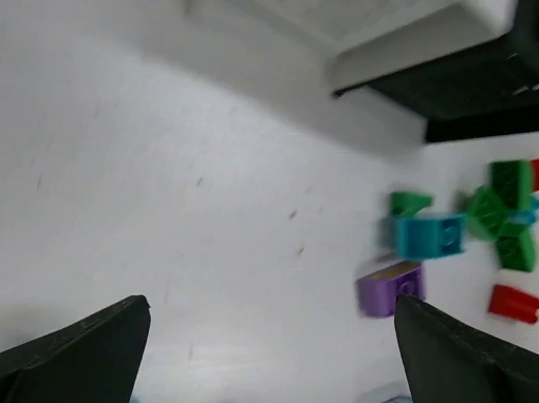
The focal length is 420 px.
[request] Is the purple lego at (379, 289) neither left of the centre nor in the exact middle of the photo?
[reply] yes
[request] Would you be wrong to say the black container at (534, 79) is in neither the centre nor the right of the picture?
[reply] yes
